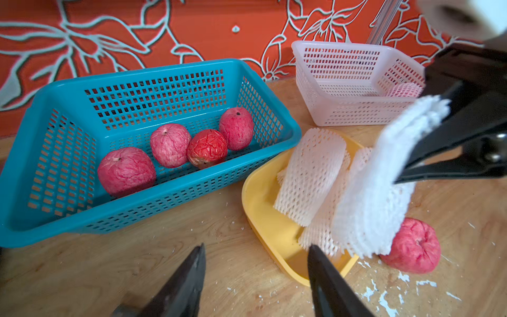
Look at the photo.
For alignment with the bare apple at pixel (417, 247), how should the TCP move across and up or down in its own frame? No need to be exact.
The alignment correction needed for the bare apple at pixel (417, 247) in the end effector's frame is 206 mm right and 116 mm down.

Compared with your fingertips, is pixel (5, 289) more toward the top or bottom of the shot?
Pixel (5, 289) is closer to the bottom edge than the fingertips.

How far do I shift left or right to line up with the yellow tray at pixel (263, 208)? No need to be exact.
About 11 mm right, I think.

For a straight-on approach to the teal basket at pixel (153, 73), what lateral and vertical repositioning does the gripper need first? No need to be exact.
195 mm left and 62 mm up in the end effector's frame.

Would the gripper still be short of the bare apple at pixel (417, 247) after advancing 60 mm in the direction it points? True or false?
True.

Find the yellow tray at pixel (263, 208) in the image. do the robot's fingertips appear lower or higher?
The robot's fingertips are lower in the image.

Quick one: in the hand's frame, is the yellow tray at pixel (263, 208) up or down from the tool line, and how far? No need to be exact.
The up/down move of the end effector in its own frame that lines it up with the yellow tray at pixel (263, 208) is 125 mm down.

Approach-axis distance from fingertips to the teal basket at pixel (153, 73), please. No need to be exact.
The teal basket at pixel (153, 73) is 301 mm ahead.

